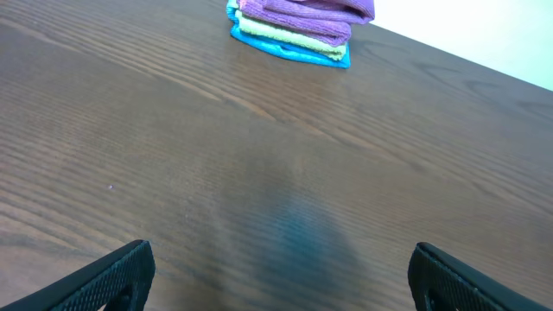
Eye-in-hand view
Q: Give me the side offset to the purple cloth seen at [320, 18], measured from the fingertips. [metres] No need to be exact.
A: 0.05 m right
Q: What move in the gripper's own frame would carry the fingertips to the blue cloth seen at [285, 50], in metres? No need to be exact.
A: 0.01 m right, 0.03 m up, 0.33 m forward
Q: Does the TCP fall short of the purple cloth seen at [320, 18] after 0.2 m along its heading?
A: yes
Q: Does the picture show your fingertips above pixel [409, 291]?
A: yes
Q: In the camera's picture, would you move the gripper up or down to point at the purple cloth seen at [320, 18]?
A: up
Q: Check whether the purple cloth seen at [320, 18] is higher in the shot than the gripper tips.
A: yes
